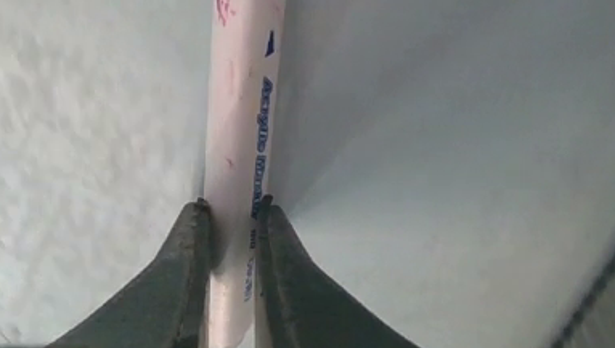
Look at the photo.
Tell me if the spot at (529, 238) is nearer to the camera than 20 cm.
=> yes
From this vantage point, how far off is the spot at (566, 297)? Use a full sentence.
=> The range from the camera to the spot at (566, 297) is 16.8 cm.
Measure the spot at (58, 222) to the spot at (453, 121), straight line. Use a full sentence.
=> Measured point to point, the spot at (58, 222) and the spot at (453, 121) are 8.9 cm apart.
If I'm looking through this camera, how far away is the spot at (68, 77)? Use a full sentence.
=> The camera sees the spot at (68, 77) at a depth of 13.3 cm.
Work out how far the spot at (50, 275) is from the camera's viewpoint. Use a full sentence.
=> The camera's distance to the spot at (50, 275) comes out to 16.3 cm.
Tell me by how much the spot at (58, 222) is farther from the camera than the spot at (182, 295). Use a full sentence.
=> Along the depth axis, the spot at (58, 222) lies beyond the spot at (182, 295) by 6.1 cm.
